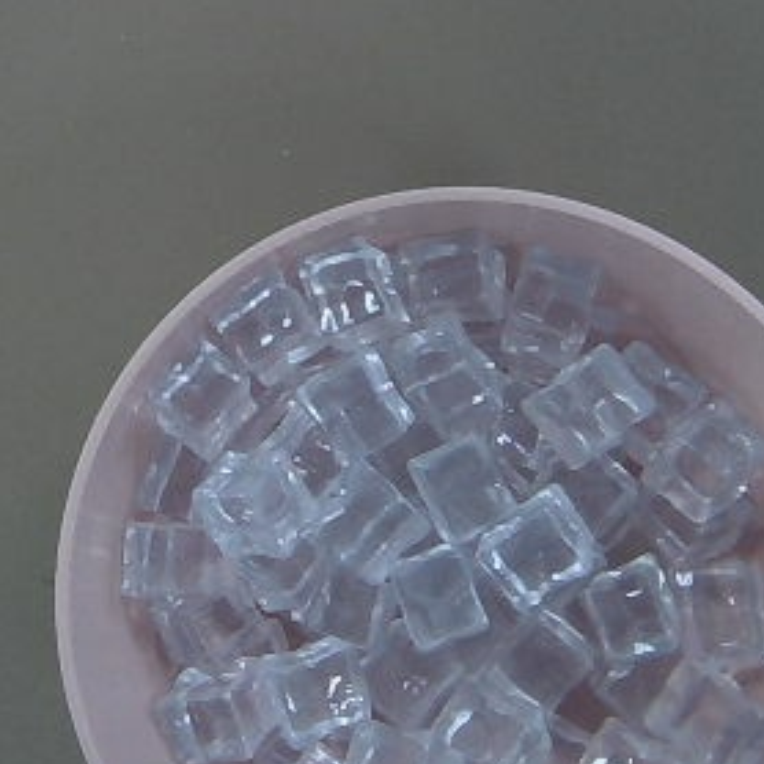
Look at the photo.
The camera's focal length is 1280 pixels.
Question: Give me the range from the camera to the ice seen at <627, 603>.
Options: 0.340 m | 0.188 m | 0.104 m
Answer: 0.340 m

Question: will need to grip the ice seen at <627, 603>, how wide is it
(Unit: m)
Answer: 0.022 m

